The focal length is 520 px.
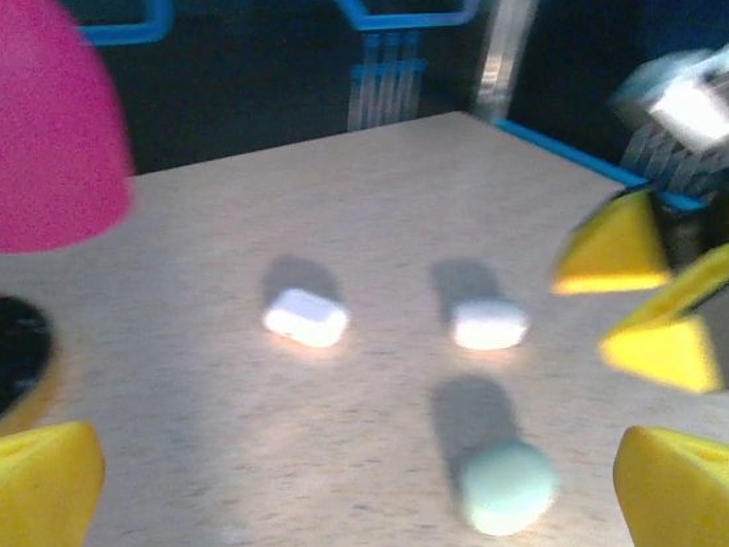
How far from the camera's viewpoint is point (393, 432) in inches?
13.17

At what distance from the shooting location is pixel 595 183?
0.688 metres

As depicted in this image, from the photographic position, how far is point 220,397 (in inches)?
13.44

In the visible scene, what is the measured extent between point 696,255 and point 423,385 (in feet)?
0.617

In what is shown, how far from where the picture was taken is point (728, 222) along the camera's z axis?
0.779 ft

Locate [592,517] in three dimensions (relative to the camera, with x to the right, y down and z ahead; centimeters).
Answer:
(13.3, 14.2, 30.3)

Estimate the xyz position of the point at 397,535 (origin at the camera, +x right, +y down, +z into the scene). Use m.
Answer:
(0.018, 0.143, 0.281)

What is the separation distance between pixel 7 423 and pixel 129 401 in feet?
0.221

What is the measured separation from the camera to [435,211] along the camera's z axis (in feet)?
1.902

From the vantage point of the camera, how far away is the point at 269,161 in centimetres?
63.8

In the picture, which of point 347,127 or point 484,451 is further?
point 347,127

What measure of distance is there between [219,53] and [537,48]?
50.8cm

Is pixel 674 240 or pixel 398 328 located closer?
pixel 674 240

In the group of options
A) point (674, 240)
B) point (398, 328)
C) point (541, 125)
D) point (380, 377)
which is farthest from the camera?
point (541, 125)

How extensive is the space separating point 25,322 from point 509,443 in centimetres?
33.0

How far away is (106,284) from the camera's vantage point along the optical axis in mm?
418

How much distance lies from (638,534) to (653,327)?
0.443 ft

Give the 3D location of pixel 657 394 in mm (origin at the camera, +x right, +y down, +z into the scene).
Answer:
(219, 91, 390)

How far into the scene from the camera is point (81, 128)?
21.8 cm

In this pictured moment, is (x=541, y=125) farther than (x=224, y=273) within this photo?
Yes

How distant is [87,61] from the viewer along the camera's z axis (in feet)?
0.714

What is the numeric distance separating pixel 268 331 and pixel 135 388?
0.337 ft

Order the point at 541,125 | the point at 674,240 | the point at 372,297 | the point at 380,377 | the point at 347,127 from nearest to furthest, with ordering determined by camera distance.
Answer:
the point at 674,240, the point at 380,377, the point at 372,297, the point at 347,127, the point at 541,125
